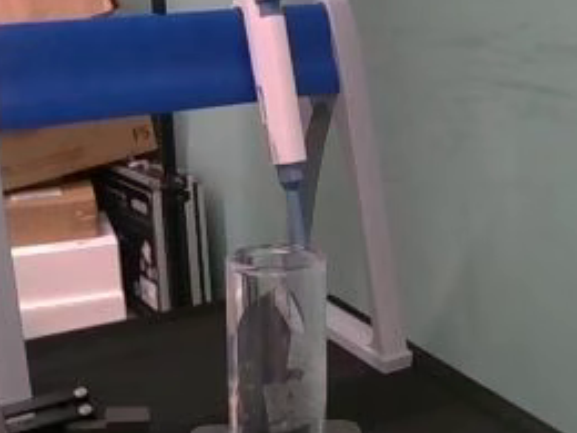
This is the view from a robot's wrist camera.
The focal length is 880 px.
### hey which is further back, the spot at pixel (183, 87) or the spot at pixel (547, 9)
spot at pixel (547, 9)

### From this vantage point, how far off is the spot at pixel (422, 183)? Report lengths in centimeters. Roughly is fine. Digits only.
115

### Pick the nearer of the spot at pixel (524, 340) and the spot at pixel (67, 280).
spot at pixel (524, 340)

### i need the depth for the spot at pixel (487, 121)
Report lengths in centimeters. Roughly is fine. Digits only.
102

### how far away is the spot at pixel (183, 87) from the spot at pixel (422, 183)
Report lengths in centimeters. Roughly is fine. Digits only.
61

### From the camera, how far is the spot at pixel (449, 147)? Report lengths in centimeters. Roughly is fine. Digits only.
108

